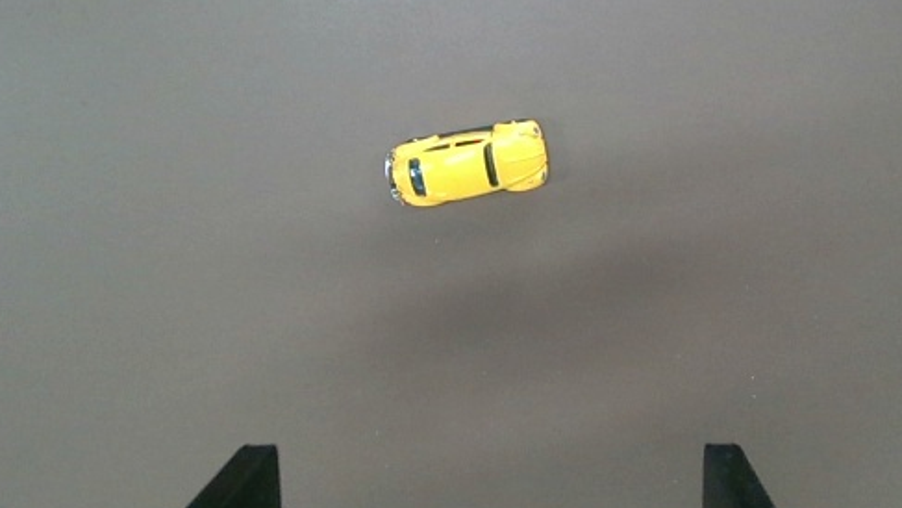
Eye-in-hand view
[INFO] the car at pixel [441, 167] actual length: 0.106 meters
